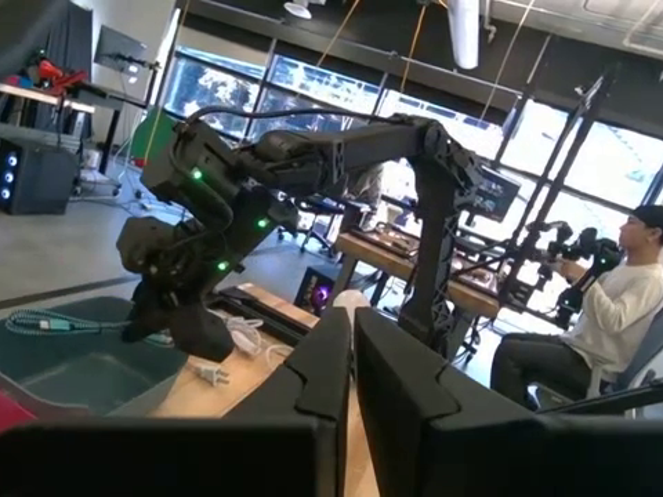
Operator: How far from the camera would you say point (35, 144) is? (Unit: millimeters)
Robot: 3216 millimeters, roughly.
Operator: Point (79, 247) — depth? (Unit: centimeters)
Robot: The camera is 308 centimeters from point (79, 247).
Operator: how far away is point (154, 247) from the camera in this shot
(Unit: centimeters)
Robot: Roughly 41 centimeters.
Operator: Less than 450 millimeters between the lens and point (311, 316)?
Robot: no
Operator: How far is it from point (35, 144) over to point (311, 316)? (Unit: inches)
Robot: It's about 128 inches.
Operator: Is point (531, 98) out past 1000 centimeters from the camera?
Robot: no
